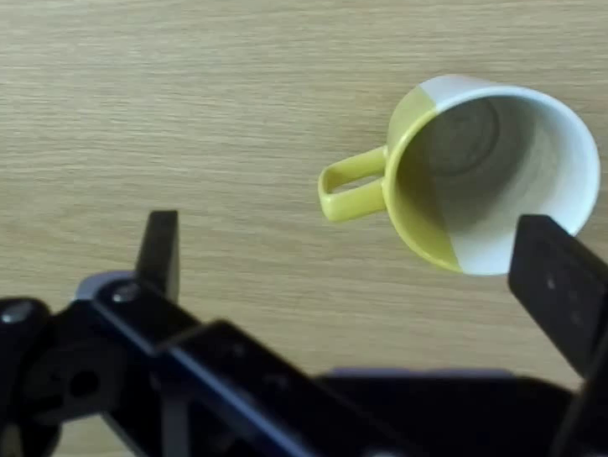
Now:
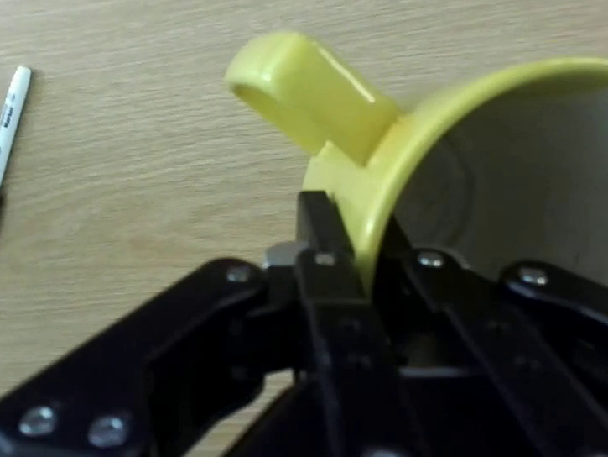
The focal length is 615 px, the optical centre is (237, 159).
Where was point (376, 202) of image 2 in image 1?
moved
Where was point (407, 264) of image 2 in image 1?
on the gripper
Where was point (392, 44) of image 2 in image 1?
[256, 91]
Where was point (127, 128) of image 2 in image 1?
[7, 125]
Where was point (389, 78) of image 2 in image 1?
[250, 122]
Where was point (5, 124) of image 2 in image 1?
out of view
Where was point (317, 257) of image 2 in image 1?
on the gripper
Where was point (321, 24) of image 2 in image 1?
[194, 63]
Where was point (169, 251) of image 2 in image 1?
[39, 238]
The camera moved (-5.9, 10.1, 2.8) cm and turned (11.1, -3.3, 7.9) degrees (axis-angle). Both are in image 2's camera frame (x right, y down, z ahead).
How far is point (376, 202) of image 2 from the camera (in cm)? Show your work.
Same point in image 1: it moved, so can't triangulate
Depth by eye: about 13.6 cm
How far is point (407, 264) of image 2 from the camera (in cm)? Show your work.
Same point in image 1: it moves with the camera, so can't triangulate
Depth by eye: about 12.8 cm
